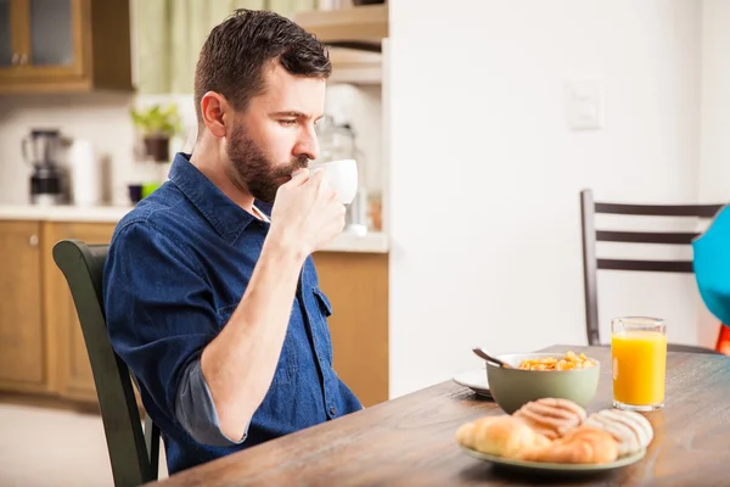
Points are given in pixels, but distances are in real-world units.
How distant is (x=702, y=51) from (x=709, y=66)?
0.05m

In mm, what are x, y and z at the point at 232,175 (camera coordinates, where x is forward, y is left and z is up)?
(1483, 201, 103)

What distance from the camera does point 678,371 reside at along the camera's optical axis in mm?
1446

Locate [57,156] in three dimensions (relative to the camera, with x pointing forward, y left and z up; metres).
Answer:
(4.95, 1.56, 0.44)

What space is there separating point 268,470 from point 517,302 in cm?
208

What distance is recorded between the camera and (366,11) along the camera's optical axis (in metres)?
3.12

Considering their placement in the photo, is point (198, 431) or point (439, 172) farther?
point (439, 172)

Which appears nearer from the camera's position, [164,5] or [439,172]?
[439,172]

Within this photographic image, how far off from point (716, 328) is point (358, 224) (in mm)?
1212

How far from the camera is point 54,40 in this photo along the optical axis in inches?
182

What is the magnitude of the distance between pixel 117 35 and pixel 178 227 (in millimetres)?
3563

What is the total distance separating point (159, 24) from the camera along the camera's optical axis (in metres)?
4.55

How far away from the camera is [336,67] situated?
377cm

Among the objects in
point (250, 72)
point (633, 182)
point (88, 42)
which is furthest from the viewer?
point (88, 42)

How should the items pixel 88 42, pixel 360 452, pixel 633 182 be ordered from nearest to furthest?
pixel 360 452, pixel 633 182, pixel 88 42

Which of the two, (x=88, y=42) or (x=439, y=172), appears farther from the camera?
(x=88, y=42)

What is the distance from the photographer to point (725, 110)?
268 centimetres

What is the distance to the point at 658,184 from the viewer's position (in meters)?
2.74

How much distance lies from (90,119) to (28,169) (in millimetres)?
496

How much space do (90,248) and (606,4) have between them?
1.94 metres

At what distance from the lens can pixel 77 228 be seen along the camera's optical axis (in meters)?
4.23

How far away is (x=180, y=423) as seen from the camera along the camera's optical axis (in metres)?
1.20

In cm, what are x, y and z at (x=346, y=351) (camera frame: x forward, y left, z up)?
(328, 6, -36)
